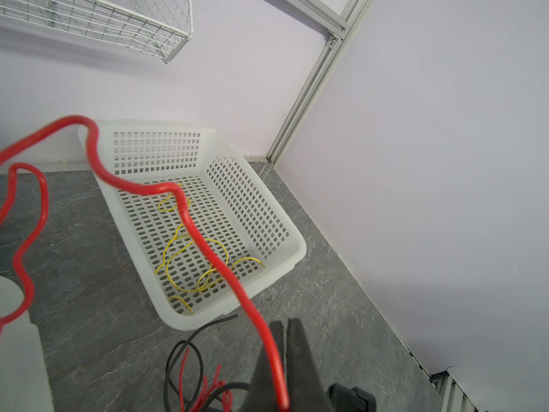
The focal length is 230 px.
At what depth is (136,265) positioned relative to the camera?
0.269m

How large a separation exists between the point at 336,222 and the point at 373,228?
4.30 inches

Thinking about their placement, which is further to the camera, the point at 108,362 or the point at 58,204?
the point at 58,204

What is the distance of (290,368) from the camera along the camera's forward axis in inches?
2.52

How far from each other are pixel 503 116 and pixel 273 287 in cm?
52.1

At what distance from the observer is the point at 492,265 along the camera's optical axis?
452 mm

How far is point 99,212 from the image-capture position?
15.55 inches

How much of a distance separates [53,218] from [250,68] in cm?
45.0

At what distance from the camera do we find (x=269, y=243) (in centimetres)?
46.7

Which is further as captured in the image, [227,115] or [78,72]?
[227,115]

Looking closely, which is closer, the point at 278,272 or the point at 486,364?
the point at 278,272

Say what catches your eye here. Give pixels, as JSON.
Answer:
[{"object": "red cable", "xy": [242, 298]}]

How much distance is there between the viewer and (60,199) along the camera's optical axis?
38.0 centimetres

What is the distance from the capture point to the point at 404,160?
1.742 ft

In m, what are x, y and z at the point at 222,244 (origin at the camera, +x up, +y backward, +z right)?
(-0.071, -0.461, -0.101)

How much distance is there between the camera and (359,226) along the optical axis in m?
0.629

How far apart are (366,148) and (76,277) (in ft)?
2.016

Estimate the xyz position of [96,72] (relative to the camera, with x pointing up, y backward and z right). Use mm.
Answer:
(200, -376, -285)
